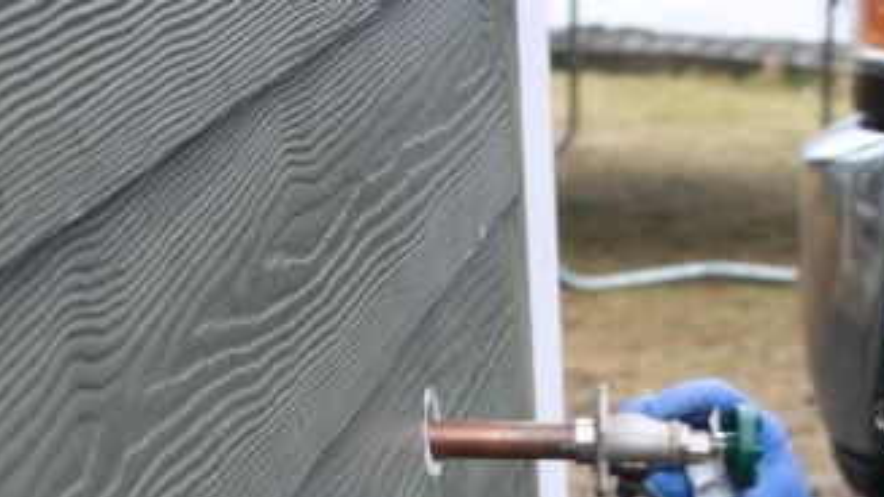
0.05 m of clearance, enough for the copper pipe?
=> Yes.
